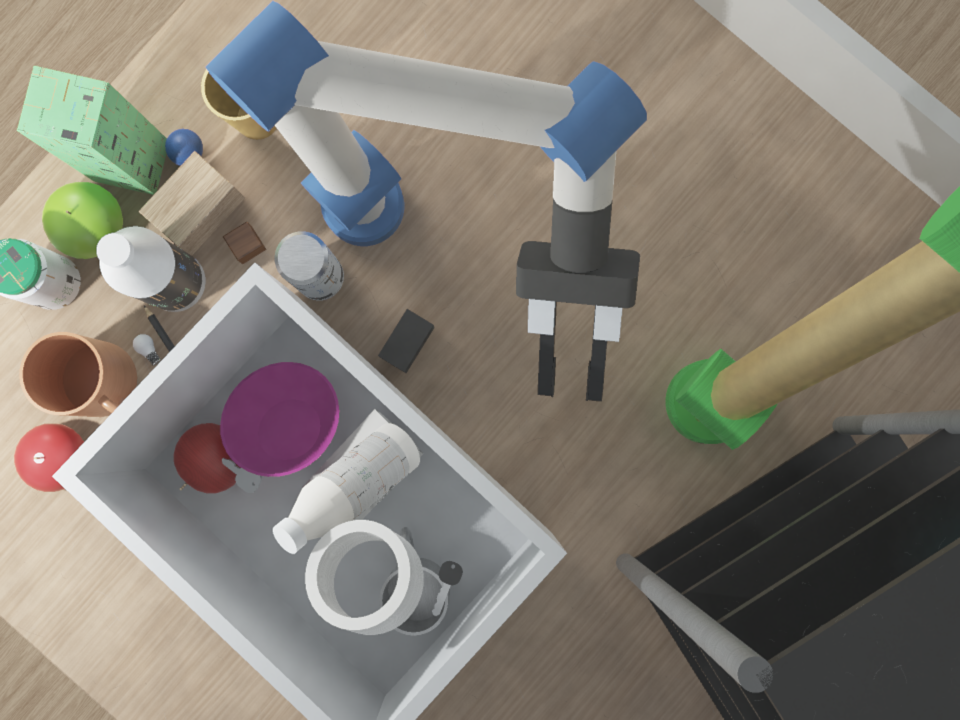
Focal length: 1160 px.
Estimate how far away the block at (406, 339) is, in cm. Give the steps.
Physical size ≈ 5.9 cm
Endpoints: (391, 364), (421, 317)
Apparent size = sqrt((421 - 391)^2 + (364 - 317)^2) = 56 px
Depth = focal length * physical size / apparent size = 1160 * 5.9 / 56 = 122.2 cm
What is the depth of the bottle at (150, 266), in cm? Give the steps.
Physical size ≈ 6.3 cm
Endpoints: (135, 298), (164, 239)
Apparent size = sqrt((164 - 135)^2 + (298 - 239)^2) = 66 px
Depth = focal length * physical size / apparent size = 1160 * 6.3 / 66 = 110.7 cm
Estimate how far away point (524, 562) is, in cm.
110.1
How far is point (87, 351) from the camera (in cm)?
124.8
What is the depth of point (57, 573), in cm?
123.6
